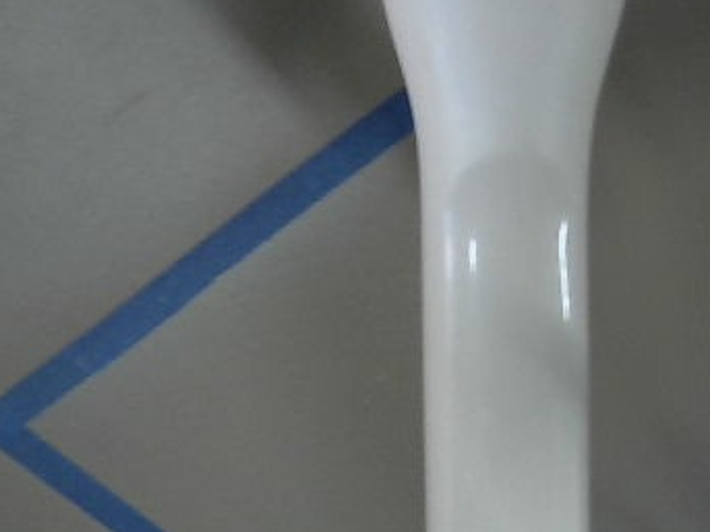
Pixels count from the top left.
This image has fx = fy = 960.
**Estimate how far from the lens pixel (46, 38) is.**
Approximately 7.9 inches.

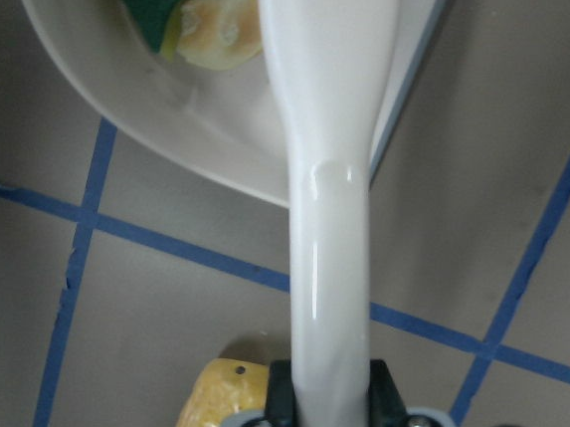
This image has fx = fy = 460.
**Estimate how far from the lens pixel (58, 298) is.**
Approximately 10.8 inches.

